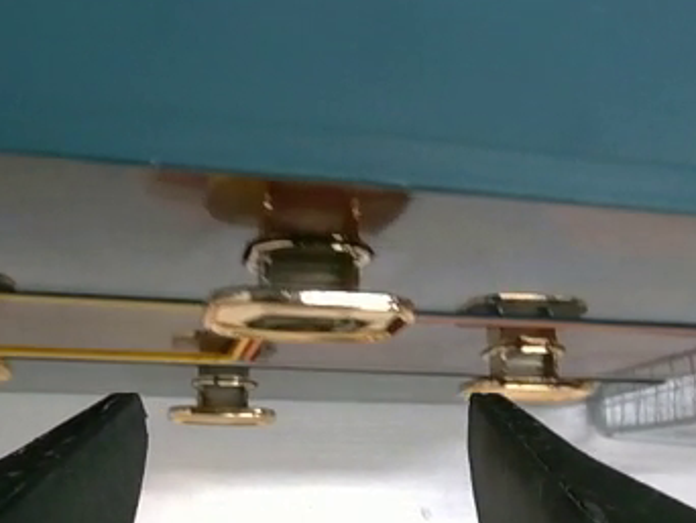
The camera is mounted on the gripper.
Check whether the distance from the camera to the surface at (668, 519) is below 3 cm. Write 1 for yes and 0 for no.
0
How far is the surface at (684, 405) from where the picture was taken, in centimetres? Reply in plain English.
It's roughly 32.5 cm from the lens.
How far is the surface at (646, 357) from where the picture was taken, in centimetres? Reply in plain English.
Around 25.3 cm.
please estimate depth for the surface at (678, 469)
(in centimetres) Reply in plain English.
I'd say 37.7 cm.
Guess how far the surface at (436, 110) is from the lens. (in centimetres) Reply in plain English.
It's 12.6 cm away.
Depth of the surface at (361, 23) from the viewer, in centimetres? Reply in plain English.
Depth: 12.8 cm.
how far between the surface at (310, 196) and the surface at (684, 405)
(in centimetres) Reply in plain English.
25.7 cm
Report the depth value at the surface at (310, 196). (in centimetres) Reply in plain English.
Somewhere near 12.4 cm.
